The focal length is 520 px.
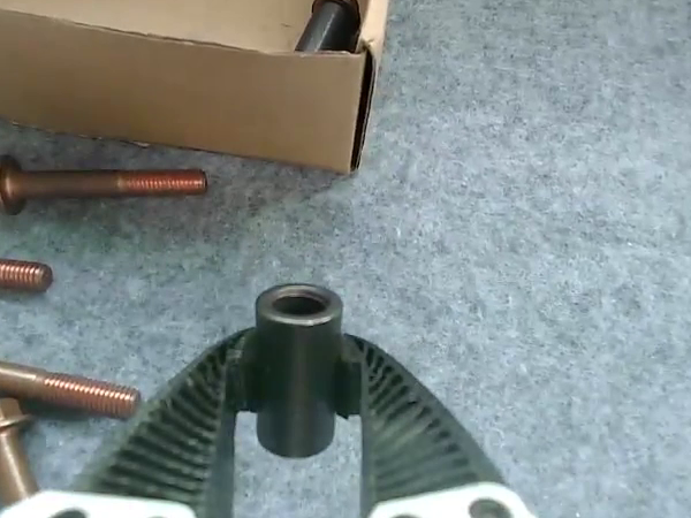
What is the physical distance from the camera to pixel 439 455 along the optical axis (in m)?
0.088

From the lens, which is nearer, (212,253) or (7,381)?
(7,381)

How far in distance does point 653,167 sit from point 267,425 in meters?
0.177

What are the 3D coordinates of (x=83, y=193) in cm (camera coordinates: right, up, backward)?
(-9.0, 2.2, -17.9)

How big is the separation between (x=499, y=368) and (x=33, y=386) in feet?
0.466

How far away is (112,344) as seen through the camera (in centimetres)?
16.9

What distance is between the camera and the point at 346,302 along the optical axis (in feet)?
0.584

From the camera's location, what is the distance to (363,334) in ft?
0.572

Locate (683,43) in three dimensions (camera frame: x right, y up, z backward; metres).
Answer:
(0.148, 0.095, -0.227)

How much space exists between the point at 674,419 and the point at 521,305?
5.8cm

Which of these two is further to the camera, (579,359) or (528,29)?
(528,29)

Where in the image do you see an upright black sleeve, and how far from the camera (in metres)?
[296,408], 0.112 metres

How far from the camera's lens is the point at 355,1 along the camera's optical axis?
0.668 ft

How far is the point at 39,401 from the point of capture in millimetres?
161

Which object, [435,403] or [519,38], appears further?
[519,38]

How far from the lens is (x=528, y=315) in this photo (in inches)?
7.06

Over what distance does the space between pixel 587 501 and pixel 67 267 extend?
7.12 inches

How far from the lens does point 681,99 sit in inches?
8.49
